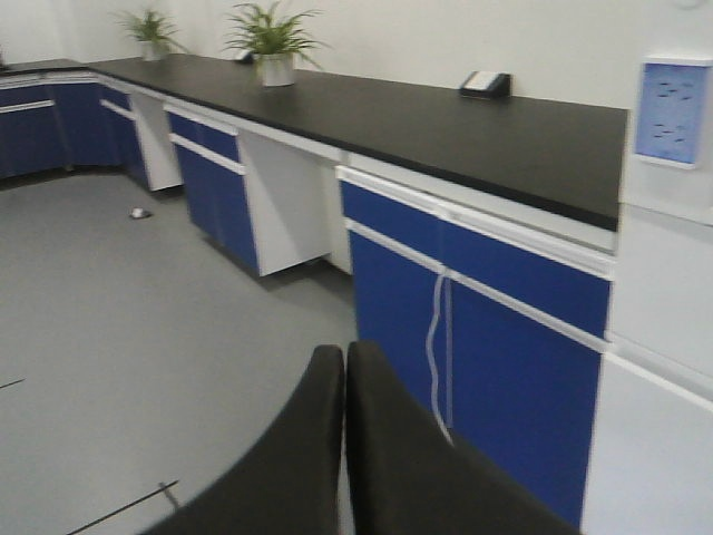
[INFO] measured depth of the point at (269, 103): 1.94 meters
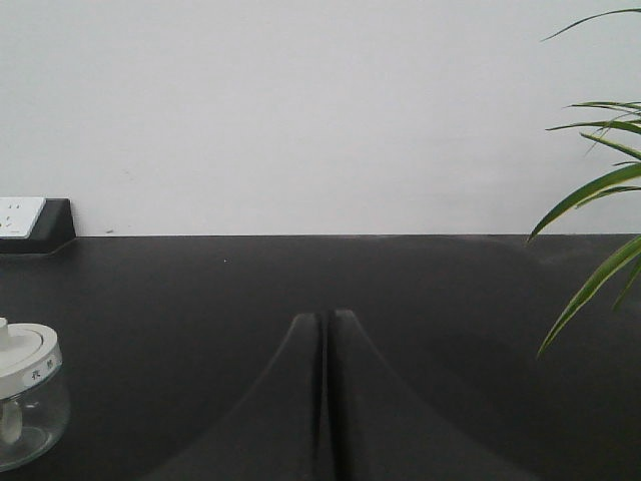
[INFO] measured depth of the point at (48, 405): 0.36 meters
